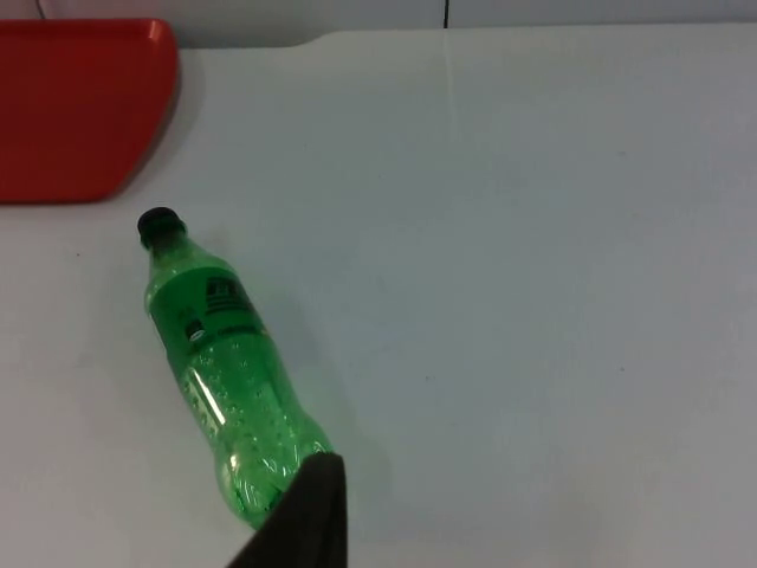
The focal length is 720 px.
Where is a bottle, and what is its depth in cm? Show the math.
Location: (227, 367)
Edges: (179, 382), (267, 333)
Span in pixels = sqrt((267 - 179)^2 + (382 - 333)^2) = 101 px
Physical span: about 5.6 cm
Depth = focal length * physical span / span in pixels = 720 * 5.6 / 101 = 39.9 cm
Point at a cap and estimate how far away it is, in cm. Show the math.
Location: (159, 221)
Edges: (140, 233), (178, 216)
Span in pixels = sqrt((178 - 140)^2 + (233 - 216)^2) = 42 px
Physical span: about 2.8 cm
Depth = focal length * physical span / span in pixels = 720 * 2.8 / 42 = 48.0 cm
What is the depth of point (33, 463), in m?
0.427
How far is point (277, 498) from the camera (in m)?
0.354
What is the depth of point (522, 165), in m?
0.588
